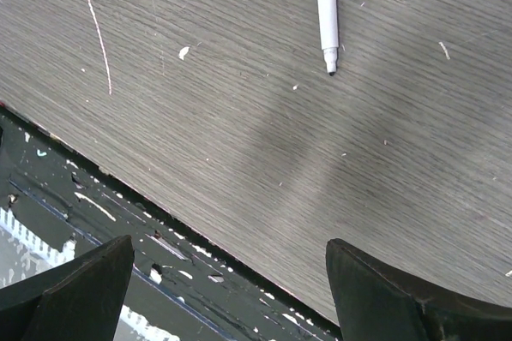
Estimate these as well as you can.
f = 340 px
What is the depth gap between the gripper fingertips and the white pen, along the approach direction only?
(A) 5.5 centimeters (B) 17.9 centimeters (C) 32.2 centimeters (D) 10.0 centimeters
(D)
